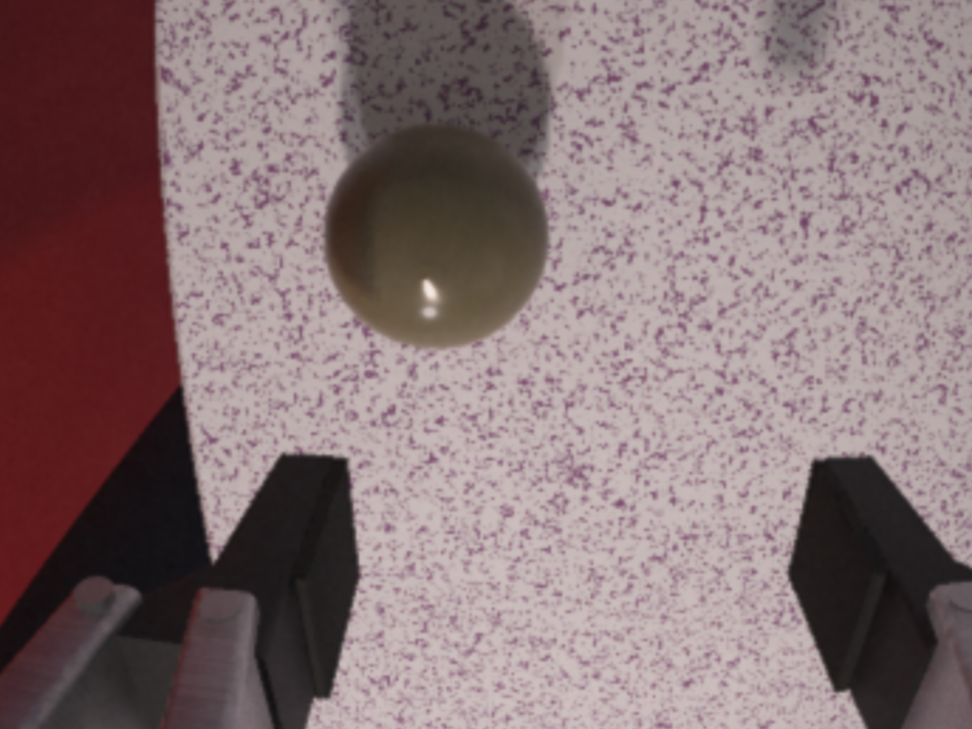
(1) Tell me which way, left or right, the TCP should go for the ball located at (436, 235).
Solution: Left
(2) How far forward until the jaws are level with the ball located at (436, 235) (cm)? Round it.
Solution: 3 cm
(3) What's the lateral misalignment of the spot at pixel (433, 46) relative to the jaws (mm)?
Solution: 26 mm to the left
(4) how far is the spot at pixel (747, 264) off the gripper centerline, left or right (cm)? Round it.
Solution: 4 cm to the right
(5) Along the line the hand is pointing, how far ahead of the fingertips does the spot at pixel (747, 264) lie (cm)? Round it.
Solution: 7 cm
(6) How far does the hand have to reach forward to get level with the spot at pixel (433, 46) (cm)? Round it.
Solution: 7 cm
